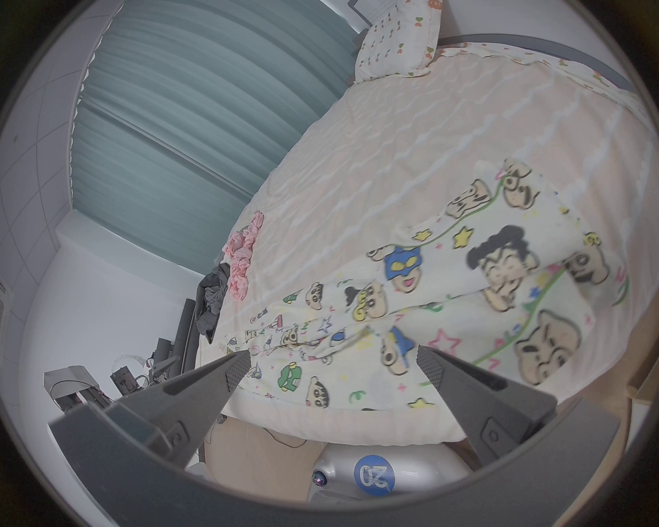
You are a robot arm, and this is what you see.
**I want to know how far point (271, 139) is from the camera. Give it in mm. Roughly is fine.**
It's about 1249 millimetres away.

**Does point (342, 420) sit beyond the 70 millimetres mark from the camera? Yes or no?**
yes

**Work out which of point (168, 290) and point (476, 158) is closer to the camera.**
Point (476, 158).

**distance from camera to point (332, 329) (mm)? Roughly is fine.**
Maybe 205 millimetres.

